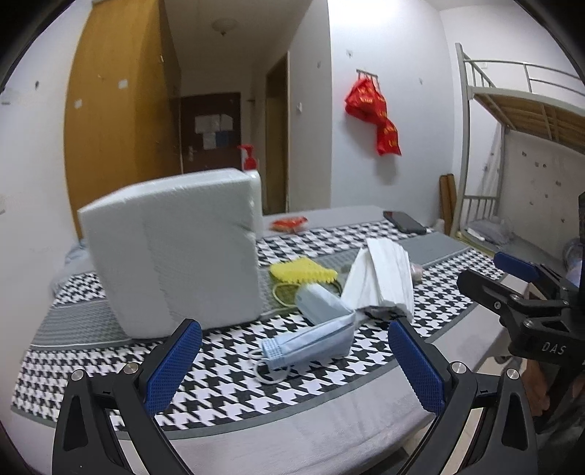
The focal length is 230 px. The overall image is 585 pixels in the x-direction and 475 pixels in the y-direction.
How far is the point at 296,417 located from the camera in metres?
0.149

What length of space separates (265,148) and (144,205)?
2.860 metres

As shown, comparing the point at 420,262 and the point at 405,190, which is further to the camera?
the point at 405,190

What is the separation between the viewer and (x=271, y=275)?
1.103ft

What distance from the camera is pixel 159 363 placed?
6.8 centimetres

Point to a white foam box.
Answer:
[175,251]

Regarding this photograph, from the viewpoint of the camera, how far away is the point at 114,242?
0.516ft

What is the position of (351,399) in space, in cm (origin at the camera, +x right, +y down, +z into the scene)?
(5.0, 12.6, 16.2)

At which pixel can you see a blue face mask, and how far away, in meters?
(310,342), 0.181 meters

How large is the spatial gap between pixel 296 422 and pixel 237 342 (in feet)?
0.362

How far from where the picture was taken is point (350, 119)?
132.3 cm

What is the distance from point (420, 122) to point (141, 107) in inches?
87.95

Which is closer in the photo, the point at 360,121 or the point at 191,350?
the point at 191,350

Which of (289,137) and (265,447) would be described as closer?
(265,447)

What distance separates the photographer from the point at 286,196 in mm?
2324

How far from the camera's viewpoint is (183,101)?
108.45 inches

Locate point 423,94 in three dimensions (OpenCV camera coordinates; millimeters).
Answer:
(1188, -1471, 1416)

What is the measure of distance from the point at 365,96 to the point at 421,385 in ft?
5.328

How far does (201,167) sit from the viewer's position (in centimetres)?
338.3
